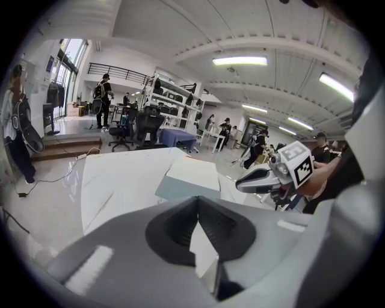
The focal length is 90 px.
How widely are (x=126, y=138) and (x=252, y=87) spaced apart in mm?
4407

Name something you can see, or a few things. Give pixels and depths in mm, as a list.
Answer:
- notebook [193,175]: 355 mm

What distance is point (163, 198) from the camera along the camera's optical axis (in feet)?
1.02

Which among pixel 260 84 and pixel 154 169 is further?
pixel 260 84

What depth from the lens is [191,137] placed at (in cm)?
226.8

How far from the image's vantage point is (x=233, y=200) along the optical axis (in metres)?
0.39

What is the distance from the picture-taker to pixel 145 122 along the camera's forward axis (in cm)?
144.2

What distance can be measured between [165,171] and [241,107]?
5.97m

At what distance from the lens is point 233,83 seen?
2.83 m

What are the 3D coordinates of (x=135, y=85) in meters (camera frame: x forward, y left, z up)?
(5.424, 4.597, 5.399)

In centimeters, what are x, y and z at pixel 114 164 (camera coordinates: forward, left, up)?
(37.8, 41.3, -5.9)

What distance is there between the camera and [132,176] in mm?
357

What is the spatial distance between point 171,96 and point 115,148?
6.663ft

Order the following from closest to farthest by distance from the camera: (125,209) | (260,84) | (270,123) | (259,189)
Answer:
(259,189), (125,209), (260,84), (270,123)

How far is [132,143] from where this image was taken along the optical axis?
229.8cm

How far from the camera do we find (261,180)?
0.600 feet

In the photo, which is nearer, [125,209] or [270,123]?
[125,209]

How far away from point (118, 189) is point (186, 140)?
1.96 meters
